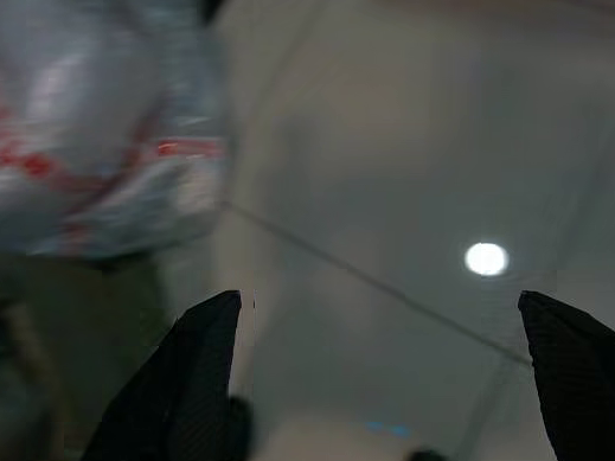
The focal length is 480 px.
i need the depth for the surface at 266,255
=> about 803 millimetres
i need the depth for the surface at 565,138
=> about 774 millimetres
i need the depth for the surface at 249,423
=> about 702 millimetres
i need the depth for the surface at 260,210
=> about 828 millimetres
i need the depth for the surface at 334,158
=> about 822 millimetres
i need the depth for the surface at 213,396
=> about 89 millimetres
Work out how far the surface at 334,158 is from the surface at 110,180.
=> about 368 millimetres
